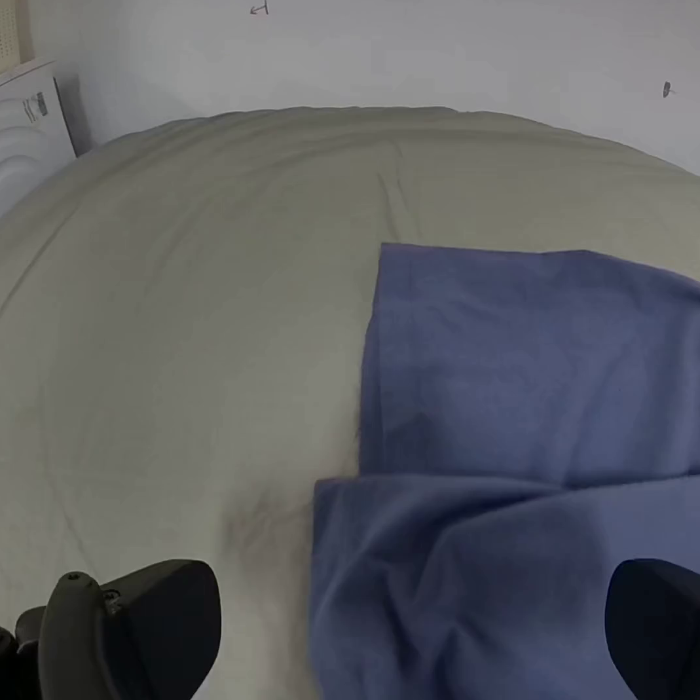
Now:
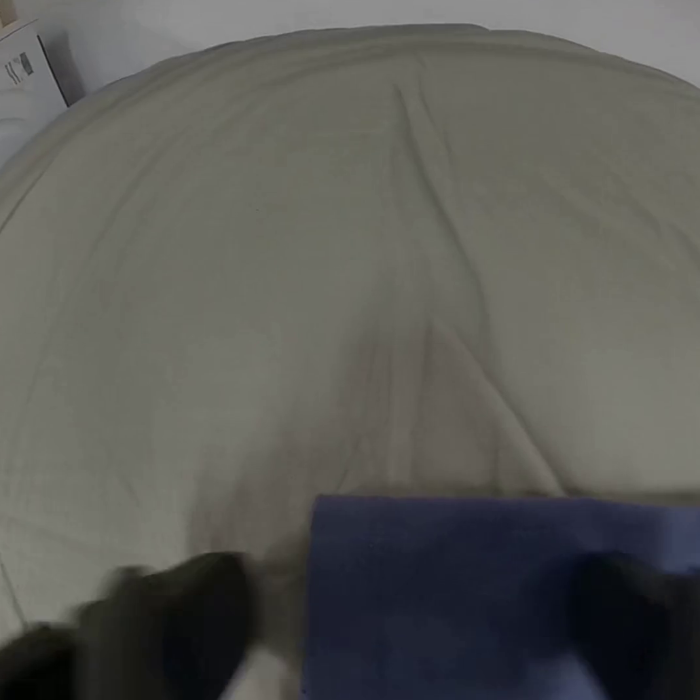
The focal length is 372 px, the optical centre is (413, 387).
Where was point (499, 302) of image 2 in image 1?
[450, 336]
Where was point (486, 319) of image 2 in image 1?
[442, 346]
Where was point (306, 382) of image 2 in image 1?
[333, 382]
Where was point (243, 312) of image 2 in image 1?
[287, 341]
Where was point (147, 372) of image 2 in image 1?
[218, 376]
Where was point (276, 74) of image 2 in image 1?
[282, 158]
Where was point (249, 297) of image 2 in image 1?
[290, 332]
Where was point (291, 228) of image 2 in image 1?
[314, 289]
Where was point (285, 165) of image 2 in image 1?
[303, 242]
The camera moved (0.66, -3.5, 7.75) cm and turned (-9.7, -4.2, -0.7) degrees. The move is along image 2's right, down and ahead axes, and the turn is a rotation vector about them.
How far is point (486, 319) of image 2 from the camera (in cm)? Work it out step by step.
Same point in image 1: (442, 346)
Lens distortion: small
Without the rotation = (442, 346) rotated by (9.7, 4.2, 0.7) degrees = (472, 280)
Parallax in y = 280 - 319 = -39 px
Pixels from centre = 280 - 387 = -107 px
Depth = (focal length · move down - pixels from centre · move ahead) / parallax = (372 · (-3.5) - (-107) · 7.75) / (-39) = (-1302 - (-829.25)) / (-39) = -472.75 / (-39) = 12.1 cm
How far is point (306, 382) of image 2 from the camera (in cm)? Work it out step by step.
Same point in image 1: (333, 382)
Lens distortion: small
Without the rotation = (333, 382) rotated by (9.7, 4.2, 0.7) degrees = (361, 318)
Parallax in y = 318 - 382 = -64 px
Pixels from centre = 318 - 387 = -69 px
Depth = (focal length · move down - pixels from centre · move ahead) / parallax = (372 · (-3.5) - (-69) · 7.75) / (-64) = (-1302 - (-534.75)) / (-64) = -767.25 / (-64) = 12.0 cm
